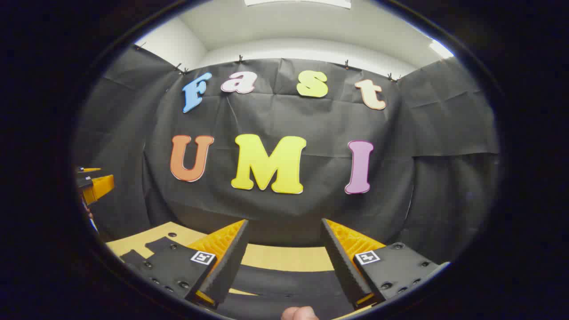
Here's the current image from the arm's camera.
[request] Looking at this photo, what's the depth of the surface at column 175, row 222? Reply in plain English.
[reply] 56 cm from the camera.
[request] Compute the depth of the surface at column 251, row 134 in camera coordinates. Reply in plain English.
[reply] Its depth is about 55 cm.
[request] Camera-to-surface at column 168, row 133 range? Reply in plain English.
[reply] That's 57 cm.
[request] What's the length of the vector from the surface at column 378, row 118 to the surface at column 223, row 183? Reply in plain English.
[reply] Straight line: 76 cm.
